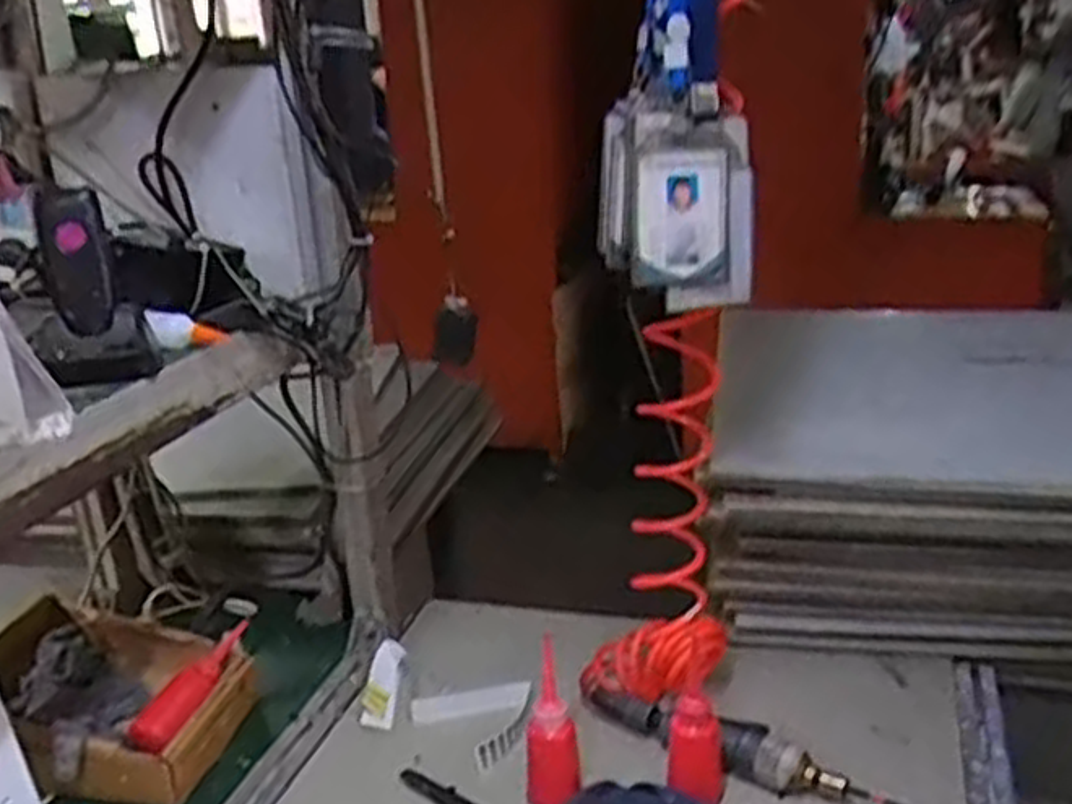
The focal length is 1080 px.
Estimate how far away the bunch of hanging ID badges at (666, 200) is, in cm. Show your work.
Opposite edges: (691, 89), (689, 311)
Physical size ≈ 17.7 cm
Apparent size = √((691 − 689)² + (311 − 89)²) = 222 px
Distance = focal length × physical size / apparent size = 1080 × 17.7 / 222 = 86.1 cm
